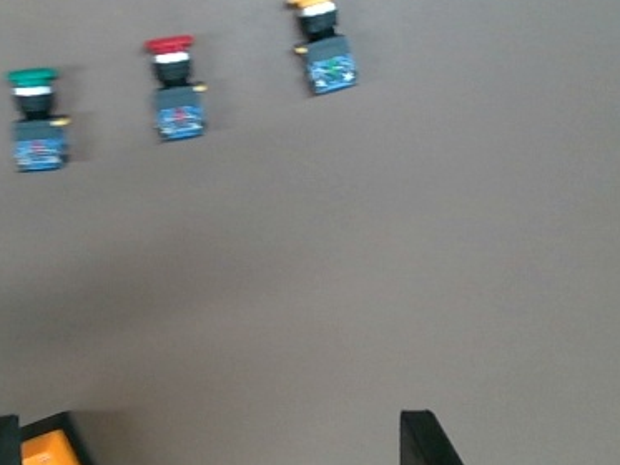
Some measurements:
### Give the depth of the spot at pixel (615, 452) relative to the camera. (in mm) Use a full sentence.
The spot at pixel (615, 452) sits 639 mm from the camera.

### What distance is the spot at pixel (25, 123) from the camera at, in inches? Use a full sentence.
The spot at pixel (25, 123) has a depth from the camera of 18.6 in.

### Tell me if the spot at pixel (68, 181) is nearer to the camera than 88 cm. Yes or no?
Yes

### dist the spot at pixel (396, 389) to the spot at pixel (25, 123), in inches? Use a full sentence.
The distance separating the spot at pixel (396, 389) and the spot at pixel (25, 123) is roughly 15.4 in.

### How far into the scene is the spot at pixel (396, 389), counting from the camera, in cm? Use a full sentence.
The spot at pixel (396, 389) has a depth from the camera of 59.7 cm.

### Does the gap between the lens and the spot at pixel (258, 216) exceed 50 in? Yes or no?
No

